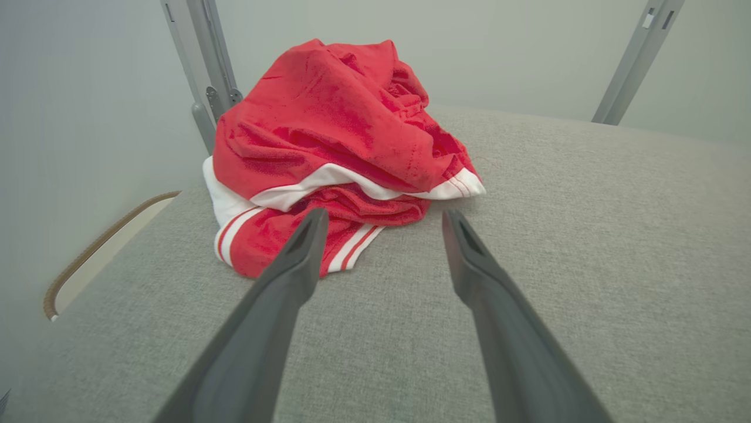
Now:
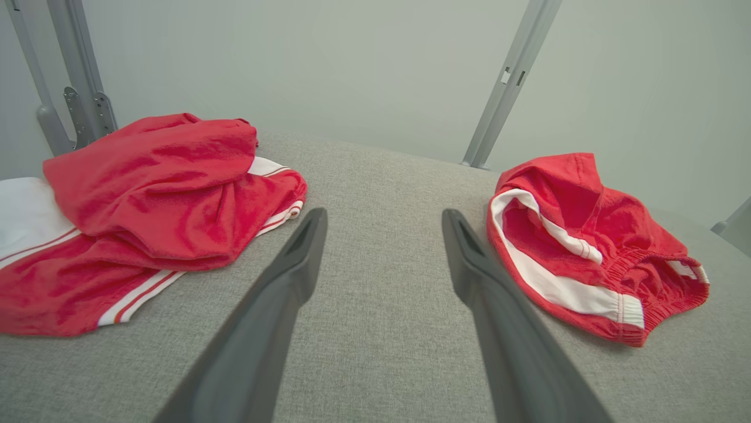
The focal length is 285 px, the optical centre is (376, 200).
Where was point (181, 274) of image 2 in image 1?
[381, 228]
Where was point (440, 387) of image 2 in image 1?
[678, 349]
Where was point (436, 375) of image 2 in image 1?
[670, 337]
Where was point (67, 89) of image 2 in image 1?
[208, 89]
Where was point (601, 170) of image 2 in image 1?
out of view
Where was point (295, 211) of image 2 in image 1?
[469, 171]
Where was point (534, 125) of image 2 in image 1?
[685, 75]
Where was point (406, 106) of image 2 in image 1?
[523, 67]
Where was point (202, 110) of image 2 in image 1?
hidden
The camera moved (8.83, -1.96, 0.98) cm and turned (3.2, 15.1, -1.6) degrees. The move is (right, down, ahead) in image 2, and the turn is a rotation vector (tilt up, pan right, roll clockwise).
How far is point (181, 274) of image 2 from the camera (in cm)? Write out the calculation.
In image 1: (381, 228)
Lens distortion: small
Corrected for the turn = (381, 228) rotated by (-3.2, -15.1, 1.6) degrees = (303, 244)
Disparity in x = 303 − 181 = 122 px
Pixels from centre = 303 − 376 = -73 px
Depth = (focal length × move right − pixels from centre × move ahead) ÷ disparity = (285 × 8.83 − (-73) × 0.98) ÷ 122 = (2516.55 − (-71.54)) ÷ 122 = 2588.09 ÷ 122 = 21.2 cm
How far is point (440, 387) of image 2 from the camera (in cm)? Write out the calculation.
In image 1: (678, 349)
Lens distortion: too large to triangulate
Depth by eye ≈ 18.5 cm
